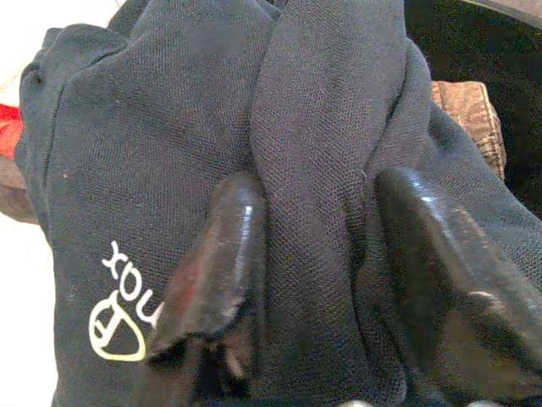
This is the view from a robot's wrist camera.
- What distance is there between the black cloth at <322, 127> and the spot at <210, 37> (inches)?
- ~2.1 inches
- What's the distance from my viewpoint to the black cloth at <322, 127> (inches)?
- ~3.8 inches
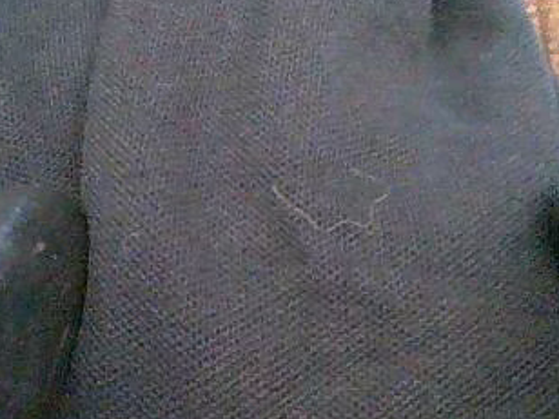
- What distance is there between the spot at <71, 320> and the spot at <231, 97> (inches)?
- ~1.5 inches
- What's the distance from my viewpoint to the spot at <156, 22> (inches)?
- ~4.3 inches
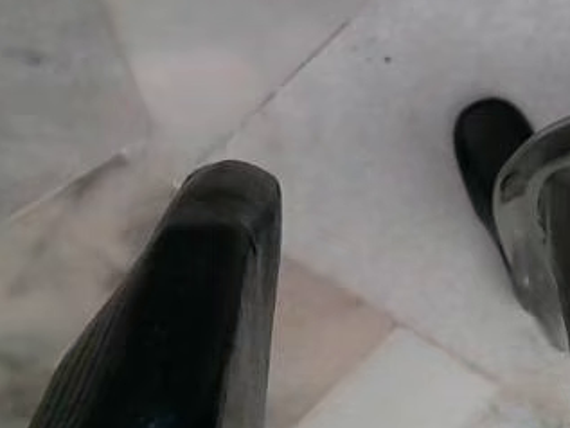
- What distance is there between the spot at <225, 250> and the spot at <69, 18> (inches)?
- ~24.8 inches
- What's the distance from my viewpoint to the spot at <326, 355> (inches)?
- ~26.7 inches
